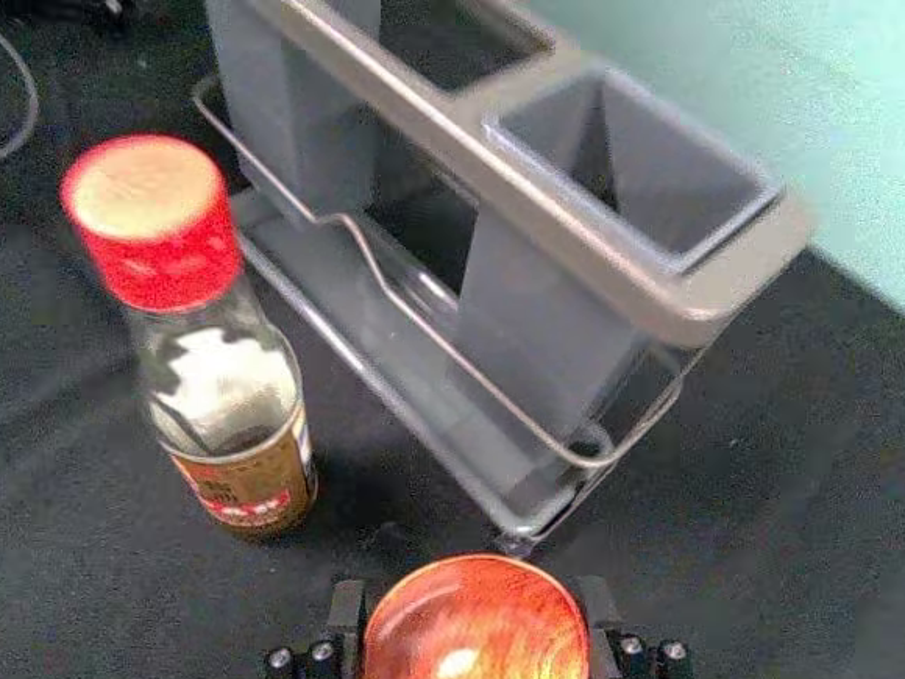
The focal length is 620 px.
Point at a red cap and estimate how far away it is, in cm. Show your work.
Position in the image: (144, 195)
Opposite edges: (117, 140), (199, 305)
Size in the image = √((199 - 117)² + (305 - 140)²) = 184 px
True size ≈ 3.8 cm
Depth = focal length · true size / size in the image = 620 · 3.8 / 184 = 12.8 cm
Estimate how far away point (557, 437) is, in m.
0.224
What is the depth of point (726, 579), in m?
0.271
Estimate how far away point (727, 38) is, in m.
0.636
